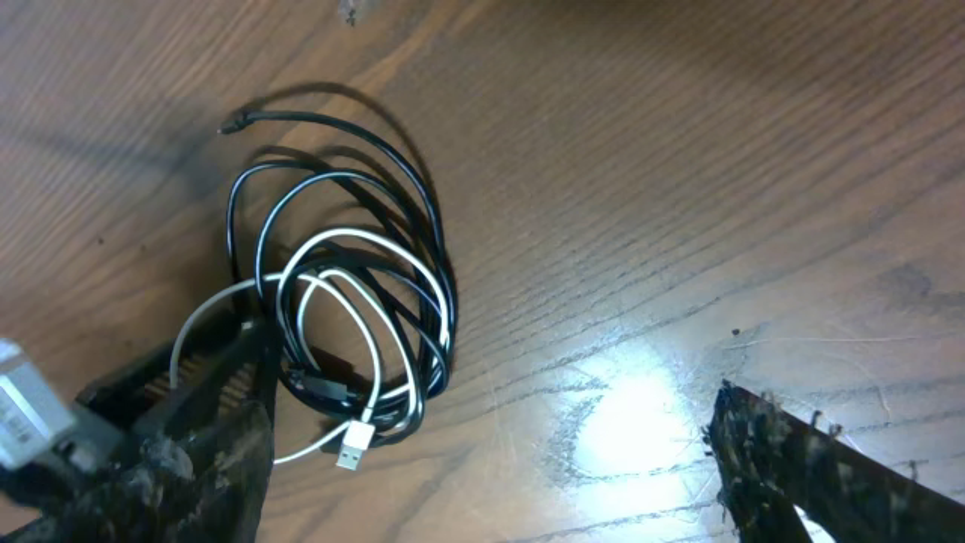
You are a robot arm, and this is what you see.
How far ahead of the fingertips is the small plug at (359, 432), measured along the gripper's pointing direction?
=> 149 millimetres
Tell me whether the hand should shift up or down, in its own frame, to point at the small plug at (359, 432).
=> down
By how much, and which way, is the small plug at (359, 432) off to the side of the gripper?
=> left 70 millimetres
